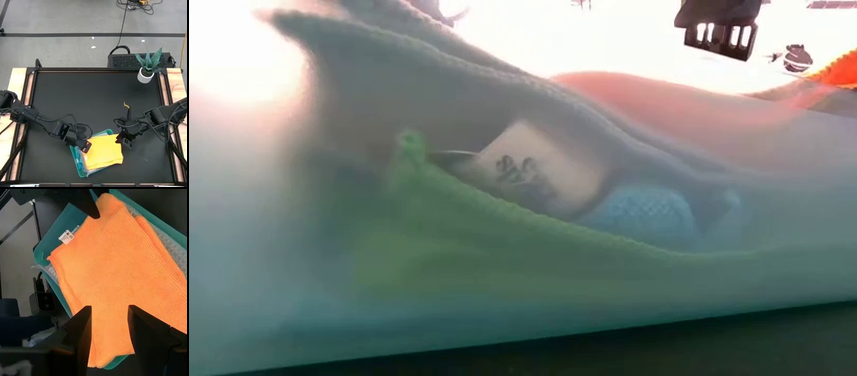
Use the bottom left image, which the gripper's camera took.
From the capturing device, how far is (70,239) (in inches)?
11.29

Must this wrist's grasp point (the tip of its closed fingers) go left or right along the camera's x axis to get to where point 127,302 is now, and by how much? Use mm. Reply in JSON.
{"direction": "right", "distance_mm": 31}

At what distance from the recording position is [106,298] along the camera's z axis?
0.742ft

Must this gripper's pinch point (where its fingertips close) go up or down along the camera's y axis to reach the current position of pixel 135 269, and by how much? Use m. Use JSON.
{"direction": "up", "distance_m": 0.035}

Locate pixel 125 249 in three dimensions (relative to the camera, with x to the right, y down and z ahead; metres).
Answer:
(0.041, -0.042, 0.220)

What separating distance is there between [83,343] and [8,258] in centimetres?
232.0

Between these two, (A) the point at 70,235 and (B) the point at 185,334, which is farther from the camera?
(A) the point at 70,235

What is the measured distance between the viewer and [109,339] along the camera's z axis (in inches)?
8.08

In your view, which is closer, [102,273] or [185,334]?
[185,334]

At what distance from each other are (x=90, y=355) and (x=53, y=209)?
0.363 m

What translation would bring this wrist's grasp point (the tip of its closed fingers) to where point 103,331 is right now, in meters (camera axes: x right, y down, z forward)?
(0.002, 0.043, 0.107)

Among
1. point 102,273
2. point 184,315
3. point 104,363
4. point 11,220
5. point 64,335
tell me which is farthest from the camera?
point 11,220

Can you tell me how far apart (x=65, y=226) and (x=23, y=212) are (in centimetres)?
211.8

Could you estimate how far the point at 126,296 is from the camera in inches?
8.33

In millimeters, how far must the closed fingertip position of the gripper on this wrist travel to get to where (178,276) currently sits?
109

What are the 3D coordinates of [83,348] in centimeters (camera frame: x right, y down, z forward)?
(-0.4, 2.8, 7.2)

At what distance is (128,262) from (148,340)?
15.2 centimetres

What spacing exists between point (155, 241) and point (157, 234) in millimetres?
13

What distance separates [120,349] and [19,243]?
6.981 ft

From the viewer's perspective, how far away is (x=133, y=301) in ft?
0.675

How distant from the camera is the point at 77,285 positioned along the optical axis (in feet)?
0.834

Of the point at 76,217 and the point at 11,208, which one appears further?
the point at 11,208

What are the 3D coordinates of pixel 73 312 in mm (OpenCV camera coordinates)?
(-30, 44, 250)

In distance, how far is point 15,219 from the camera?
7.179ft

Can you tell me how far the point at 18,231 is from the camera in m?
2.089

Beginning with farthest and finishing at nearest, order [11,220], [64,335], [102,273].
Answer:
1. [11,220]
2. [102,273]
3. [64,335]

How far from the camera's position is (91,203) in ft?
0.768
